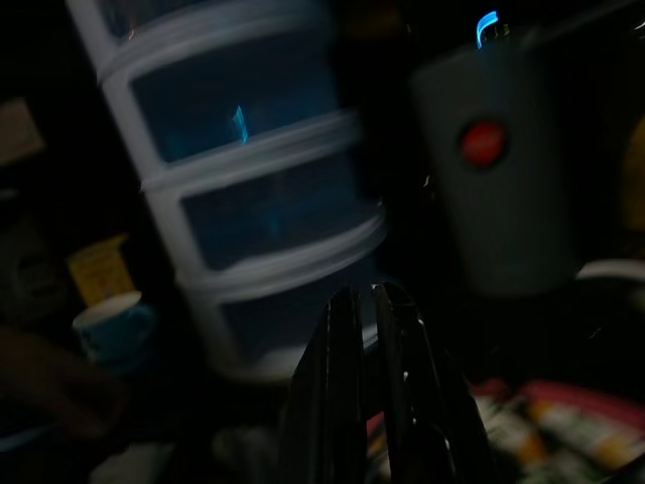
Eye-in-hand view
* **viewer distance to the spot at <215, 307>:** 39.8 centimeters
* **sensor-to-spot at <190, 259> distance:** 39.3 centimeters
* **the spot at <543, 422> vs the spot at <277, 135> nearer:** The spot at <543, 422>
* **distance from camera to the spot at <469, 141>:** 38.5 centimeters
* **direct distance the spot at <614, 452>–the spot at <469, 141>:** 26.3 centimeters
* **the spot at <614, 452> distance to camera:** 21.8 centimeters
